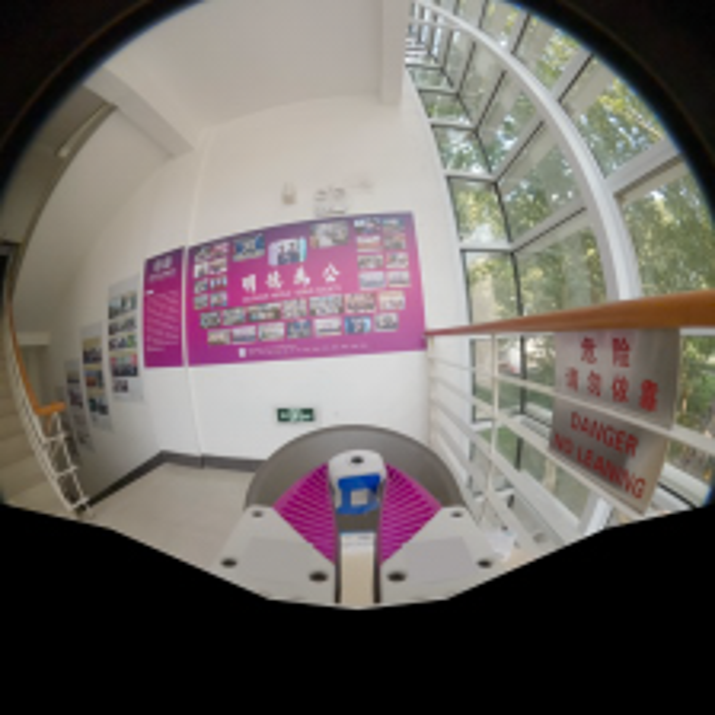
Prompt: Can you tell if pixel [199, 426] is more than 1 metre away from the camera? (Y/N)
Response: Y

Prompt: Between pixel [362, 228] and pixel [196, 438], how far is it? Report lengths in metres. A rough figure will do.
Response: 2.6 metres

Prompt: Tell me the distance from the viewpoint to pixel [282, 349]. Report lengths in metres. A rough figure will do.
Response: 2.3 metres

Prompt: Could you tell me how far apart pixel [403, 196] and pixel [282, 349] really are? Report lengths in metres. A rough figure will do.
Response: 1.8 metres

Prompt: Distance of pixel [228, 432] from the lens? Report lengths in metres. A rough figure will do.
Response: 2.4 metres

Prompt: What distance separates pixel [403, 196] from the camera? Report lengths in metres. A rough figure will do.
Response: 2.2 metres

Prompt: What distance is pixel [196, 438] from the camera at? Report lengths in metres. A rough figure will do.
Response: 2.4 metres

